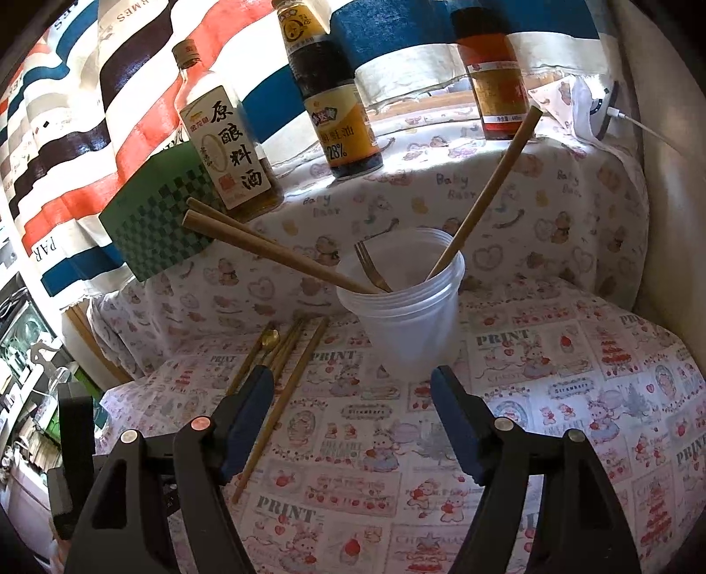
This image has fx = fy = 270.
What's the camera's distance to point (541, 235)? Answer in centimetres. ~23.4 centimetres
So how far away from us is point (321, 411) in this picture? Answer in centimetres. ~23.2 centimetres
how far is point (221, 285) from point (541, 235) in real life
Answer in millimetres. ~389 millimetres
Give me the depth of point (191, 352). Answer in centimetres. ~39.0 centimetres
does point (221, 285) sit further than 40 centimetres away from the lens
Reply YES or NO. NO
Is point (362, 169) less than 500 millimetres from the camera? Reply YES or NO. YES
